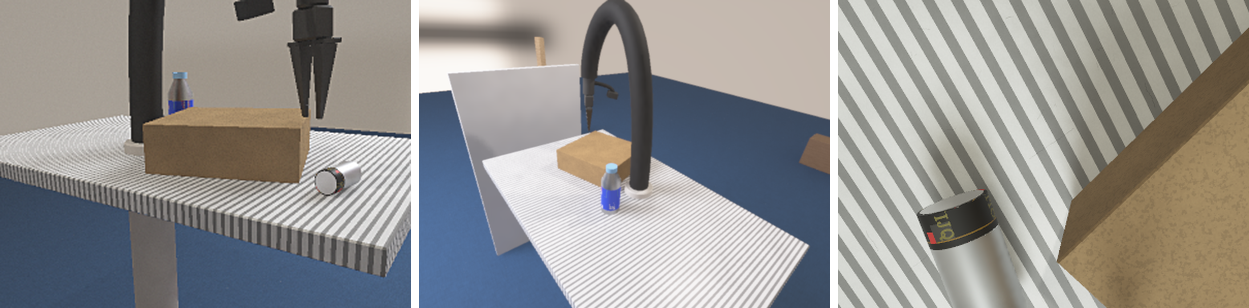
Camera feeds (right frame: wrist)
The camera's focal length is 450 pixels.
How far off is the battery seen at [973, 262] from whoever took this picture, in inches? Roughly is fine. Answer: Estimated at 8 in.
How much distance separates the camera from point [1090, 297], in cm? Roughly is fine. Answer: It's roughly 23 cm from the lens.
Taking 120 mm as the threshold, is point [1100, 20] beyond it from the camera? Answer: Yep
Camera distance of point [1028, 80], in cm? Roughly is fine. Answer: Roughly 21 cm.
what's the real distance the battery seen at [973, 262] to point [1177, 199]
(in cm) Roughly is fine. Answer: ~10 cm
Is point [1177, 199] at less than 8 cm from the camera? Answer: Nope
